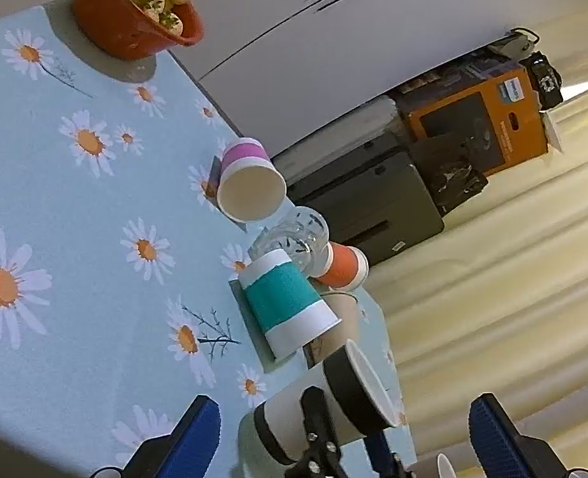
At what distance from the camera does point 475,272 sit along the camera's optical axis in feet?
4.208

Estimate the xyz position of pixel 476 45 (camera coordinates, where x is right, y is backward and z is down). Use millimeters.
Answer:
(759, -1455, -892)

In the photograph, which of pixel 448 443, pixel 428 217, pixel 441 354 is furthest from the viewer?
pixel 428 217

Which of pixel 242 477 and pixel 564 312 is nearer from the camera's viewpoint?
pixel 242 477

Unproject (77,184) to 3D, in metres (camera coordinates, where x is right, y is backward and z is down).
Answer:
(-0.158, -0.253, -0.044)

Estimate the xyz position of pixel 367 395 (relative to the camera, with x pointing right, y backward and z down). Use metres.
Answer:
(0.046, -0.236, 0.101)

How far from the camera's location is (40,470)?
0.467ft

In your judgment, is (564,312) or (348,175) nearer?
(564,312)

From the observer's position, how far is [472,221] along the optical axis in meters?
1.402

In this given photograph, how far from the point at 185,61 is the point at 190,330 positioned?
1.526m

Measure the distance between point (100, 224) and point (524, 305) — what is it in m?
1.240

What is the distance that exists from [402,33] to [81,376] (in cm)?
166.9

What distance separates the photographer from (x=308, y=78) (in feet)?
5.178

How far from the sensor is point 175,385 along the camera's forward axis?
24.5 cm

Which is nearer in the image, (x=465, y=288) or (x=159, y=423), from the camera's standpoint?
(x=159, y=423)

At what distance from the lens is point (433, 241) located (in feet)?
4.764

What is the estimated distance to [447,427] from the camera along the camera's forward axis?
3.200 feet

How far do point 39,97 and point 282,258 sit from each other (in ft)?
0.873

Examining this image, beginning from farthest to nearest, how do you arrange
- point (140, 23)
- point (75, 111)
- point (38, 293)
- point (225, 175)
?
point (225, 175) → point (140, 23) → point (75, 111) → point (38, 293)

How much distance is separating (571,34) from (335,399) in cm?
216.5

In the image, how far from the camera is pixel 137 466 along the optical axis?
0.076 meters

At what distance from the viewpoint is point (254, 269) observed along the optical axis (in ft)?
1.196

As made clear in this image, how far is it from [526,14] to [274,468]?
1910 millimetres
